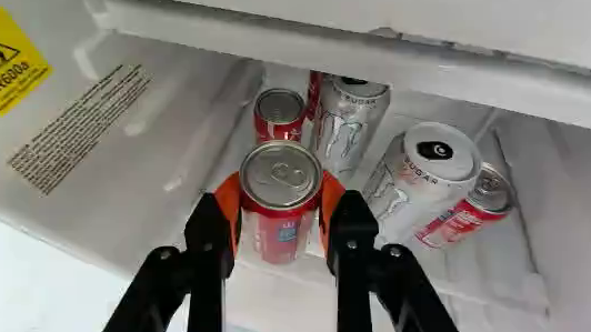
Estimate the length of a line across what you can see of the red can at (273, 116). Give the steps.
True size ≈ 5.1 cm
Opposite edges: (254, 116), (303, 116)
Size in the image = 303 − 254 = 49 px
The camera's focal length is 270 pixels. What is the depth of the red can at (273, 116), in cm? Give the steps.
Depth = focal length × true size ÷ size in the image = 270 × 5.1 ÷ 49 = 28.1 cm
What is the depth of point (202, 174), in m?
0.30
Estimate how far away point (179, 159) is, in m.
0.25
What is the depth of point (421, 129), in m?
0.21
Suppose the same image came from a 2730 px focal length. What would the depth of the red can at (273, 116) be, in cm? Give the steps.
Depth = focal length × true size ÷ size in the image = 2730 × 5.1 ÷ 49 = 284.1 cm
